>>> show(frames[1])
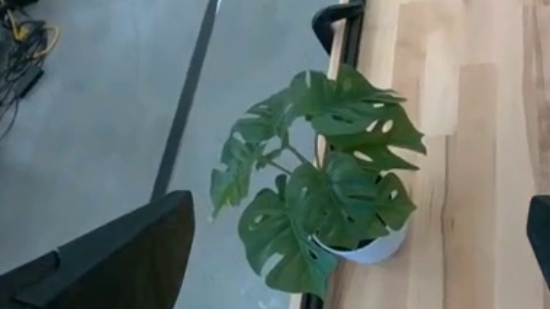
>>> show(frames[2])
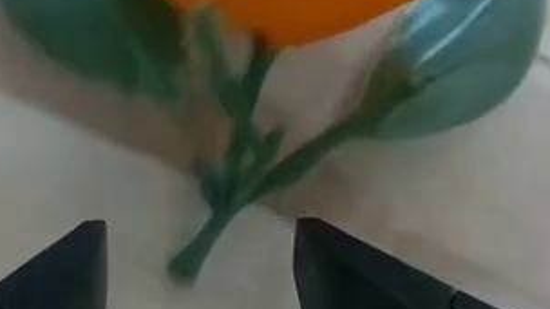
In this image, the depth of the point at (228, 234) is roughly 0.11 meters.
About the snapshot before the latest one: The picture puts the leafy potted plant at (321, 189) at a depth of 0.36 meters.
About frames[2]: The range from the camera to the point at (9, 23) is 0.10 meters.
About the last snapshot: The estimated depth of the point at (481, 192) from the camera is 0.12 meters.
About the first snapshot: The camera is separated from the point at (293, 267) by 0.38 meters.
